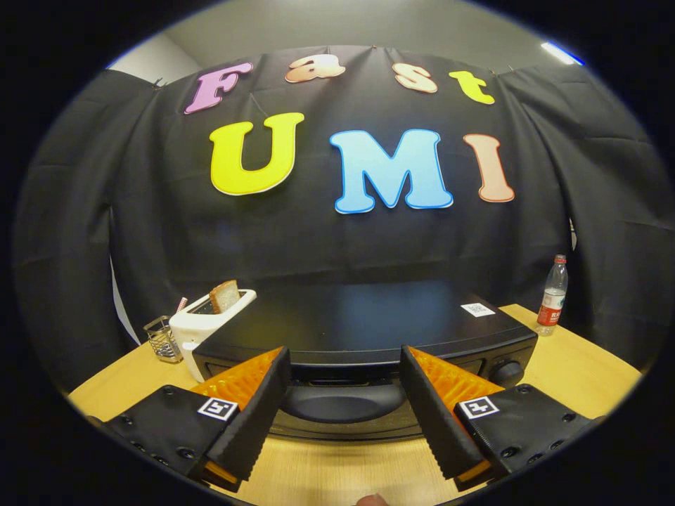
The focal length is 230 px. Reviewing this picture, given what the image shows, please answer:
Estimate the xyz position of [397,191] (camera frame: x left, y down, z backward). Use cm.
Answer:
(-16.3, -19.5, -58.5)

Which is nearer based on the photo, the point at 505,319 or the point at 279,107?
the point at 505,319

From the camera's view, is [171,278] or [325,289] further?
[171,278]

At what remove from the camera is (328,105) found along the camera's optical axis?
580 millimetres

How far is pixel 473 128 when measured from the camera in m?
0.572

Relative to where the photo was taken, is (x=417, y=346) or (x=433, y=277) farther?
(x=433, y=277)

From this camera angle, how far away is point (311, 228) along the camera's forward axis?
1.951 feet

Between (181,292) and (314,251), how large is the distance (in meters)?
0.471

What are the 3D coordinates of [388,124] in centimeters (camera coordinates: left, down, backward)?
(-15.1, -46.1, -58.0)

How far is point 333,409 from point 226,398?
3.02 inches

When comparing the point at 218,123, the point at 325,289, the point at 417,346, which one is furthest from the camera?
the point at 218,123

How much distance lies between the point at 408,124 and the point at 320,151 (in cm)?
30.3

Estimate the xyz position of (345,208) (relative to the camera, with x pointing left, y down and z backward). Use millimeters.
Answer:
(-21, -136, -591)

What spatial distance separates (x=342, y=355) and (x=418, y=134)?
706 millimetres

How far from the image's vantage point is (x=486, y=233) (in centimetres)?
58.8

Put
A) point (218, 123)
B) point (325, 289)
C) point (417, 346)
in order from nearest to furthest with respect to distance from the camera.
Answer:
point (417, 346)
point (325, 289)
point (218, 123)

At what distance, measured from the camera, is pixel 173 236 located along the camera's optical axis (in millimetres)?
586

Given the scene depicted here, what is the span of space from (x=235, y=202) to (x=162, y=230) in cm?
30.4

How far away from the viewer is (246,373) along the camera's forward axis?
98 millimetres

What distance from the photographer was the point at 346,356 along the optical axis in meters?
0.158

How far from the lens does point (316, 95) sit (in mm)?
578

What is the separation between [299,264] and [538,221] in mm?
823

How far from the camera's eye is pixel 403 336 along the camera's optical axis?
0.595 feet
